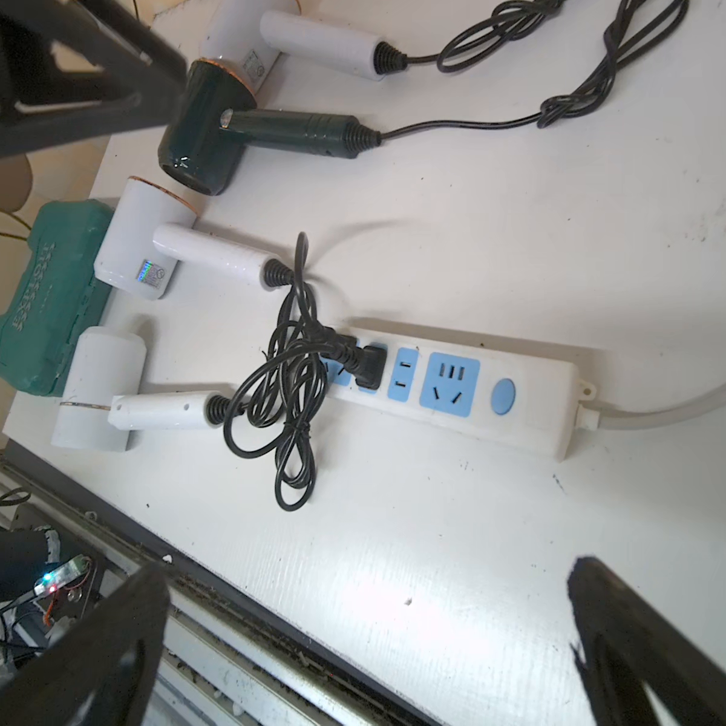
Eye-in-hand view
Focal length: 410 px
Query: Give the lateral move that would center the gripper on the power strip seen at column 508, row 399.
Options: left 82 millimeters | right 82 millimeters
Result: right 82 millimeters
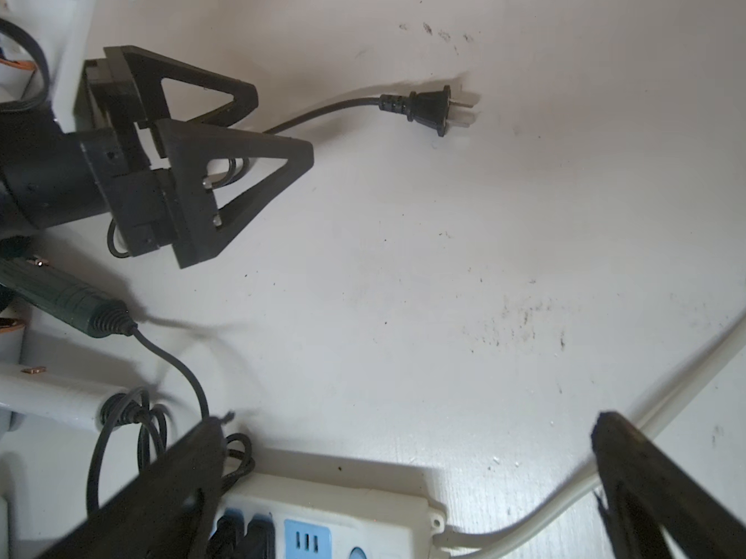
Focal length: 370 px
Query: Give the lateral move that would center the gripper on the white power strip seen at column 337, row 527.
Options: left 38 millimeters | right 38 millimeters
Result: left 38 millimeters
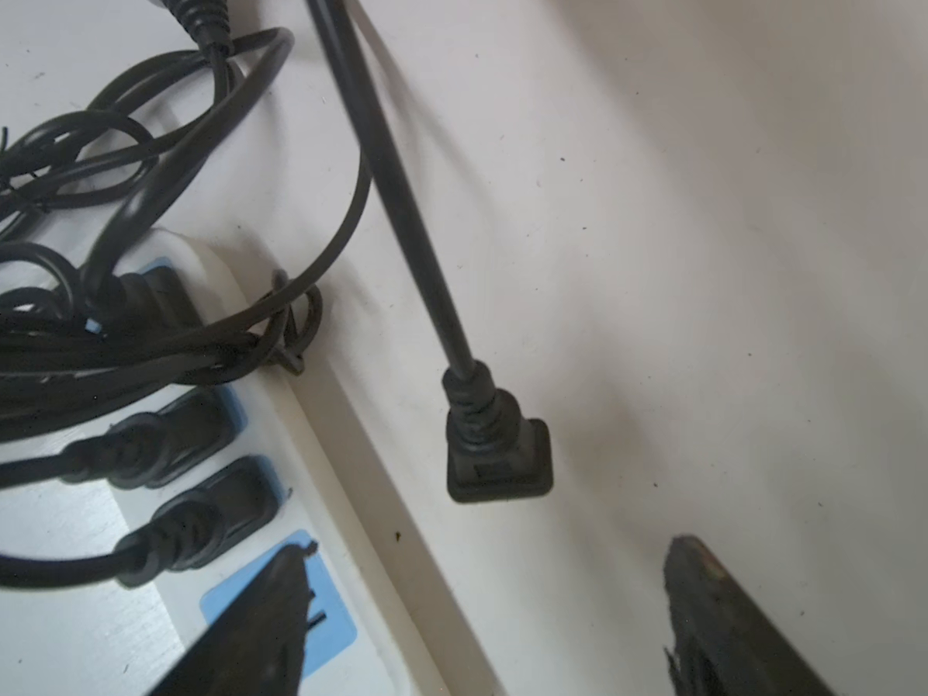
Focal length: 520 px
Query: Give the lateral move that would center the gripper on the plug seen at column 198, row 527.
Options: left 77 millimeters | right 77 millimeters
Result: left 77 millimeters
